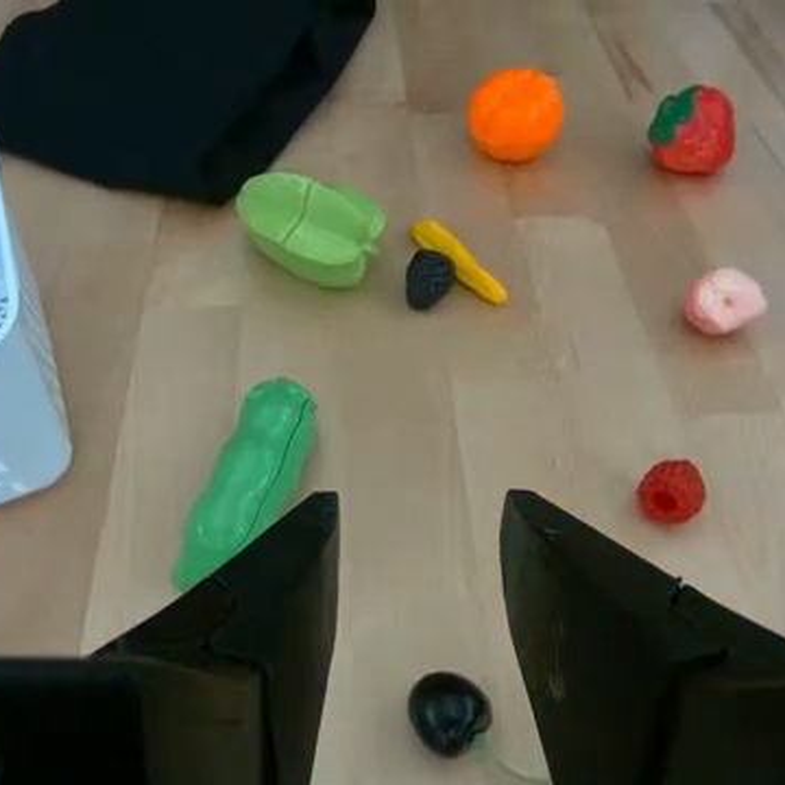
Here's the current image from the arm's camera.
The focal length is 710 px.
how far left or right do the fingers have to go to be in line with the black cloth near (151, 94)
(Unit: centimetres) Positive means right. -13.3
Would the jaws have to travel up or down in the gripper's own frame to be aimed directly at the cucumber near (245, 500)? down
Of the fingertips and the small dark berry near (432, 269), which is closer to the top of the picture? The small dark berry near (432, 269)
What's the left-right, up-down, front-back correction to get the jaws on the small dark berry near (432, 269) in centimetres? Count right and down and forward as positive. (2.3, 0.0, 23.1)
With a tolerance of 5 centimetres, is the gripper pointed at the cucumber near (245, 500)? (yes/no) No
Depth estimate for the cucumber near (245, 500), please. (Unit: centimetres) 24.3
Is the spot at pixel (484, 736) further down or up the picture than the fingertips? Down
